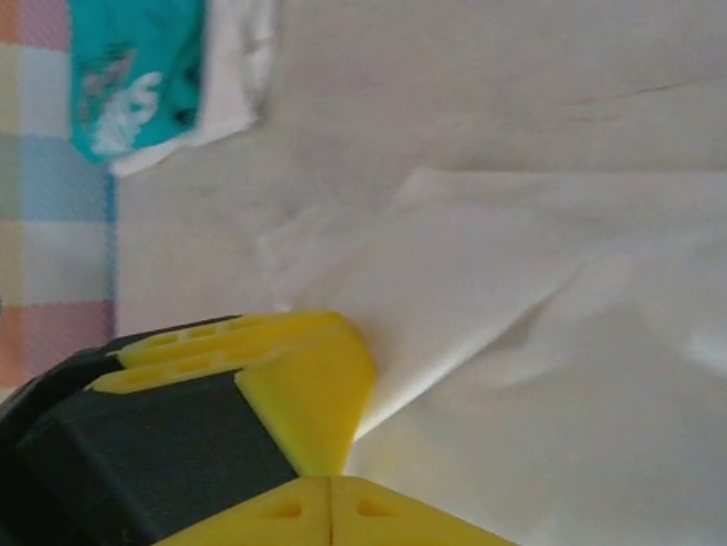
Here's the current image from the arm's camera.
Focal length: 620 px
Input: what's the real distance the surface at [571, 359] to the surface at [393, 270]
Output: 9.1 cm
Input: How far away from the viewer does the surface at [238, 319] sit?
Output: 17.7 cm
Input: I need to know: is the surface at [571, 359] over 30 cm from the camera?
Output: No
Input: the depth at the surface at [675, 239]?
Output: 18.1 cm
